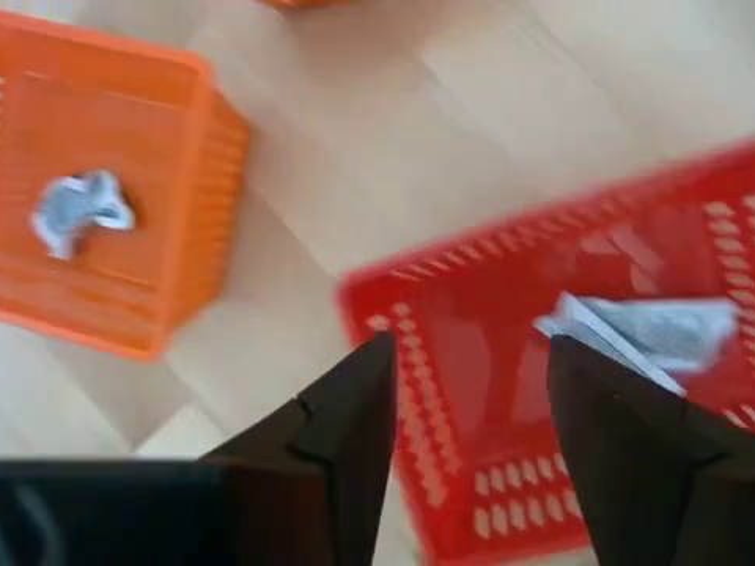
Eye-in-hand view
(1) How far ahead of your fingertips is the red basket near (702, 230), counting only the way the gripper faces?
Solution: About 105mm, forward only.
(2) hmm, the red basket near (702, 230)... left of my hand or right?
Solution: It's right for the red basket near (702, 230).
